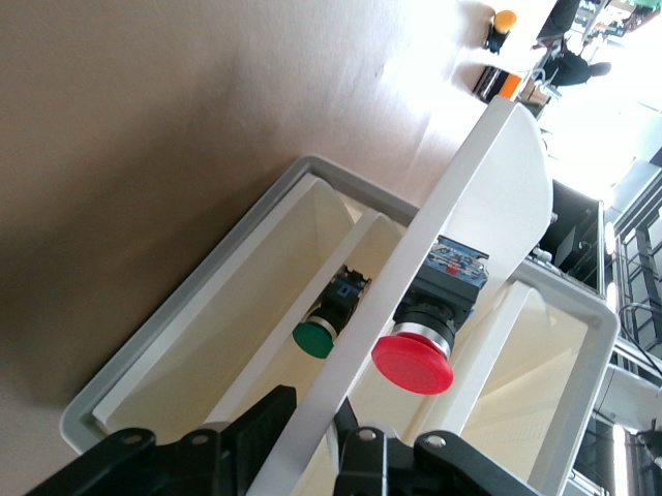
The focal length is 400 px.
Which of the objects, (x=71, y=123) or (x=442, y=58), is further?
(x=442, y=58)

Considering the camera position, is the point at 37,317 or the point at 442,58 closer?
the point at 37,317

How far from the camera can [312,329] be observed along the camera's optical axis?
0.31 metres

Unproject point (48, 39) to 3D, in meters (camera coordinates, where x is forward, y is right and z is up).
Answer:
(0.152, -0.109, 0.081)

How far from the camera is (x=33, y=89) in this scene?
15.6cm

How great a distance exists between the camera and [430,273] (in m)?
0.22

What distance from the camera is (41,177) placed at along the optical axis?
177 mm

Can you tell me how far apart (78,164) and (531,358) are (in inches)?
14.58

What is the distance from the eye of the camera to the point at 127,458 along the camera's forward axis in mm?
102

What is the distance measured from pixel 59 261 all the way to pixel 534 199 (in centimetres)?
27.1

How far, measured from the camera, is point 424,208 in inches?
6.57

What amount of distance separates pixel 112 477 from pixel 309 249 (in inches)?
11.64

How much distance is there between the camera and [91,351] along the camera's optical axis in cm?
26.6

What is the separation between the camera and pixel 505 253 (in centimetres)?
28.1

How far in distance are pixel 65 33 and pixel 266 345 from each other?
20.6cm

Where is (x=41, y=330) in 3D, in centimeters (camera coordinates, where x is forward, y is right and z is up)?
(22.1, -16.3, -4.3)

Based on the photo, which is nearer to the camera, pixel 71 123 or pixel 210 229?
pixel 71 123

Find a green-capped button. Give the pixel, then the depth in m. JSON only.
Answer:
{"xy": [314, 337], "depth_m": 0.314}
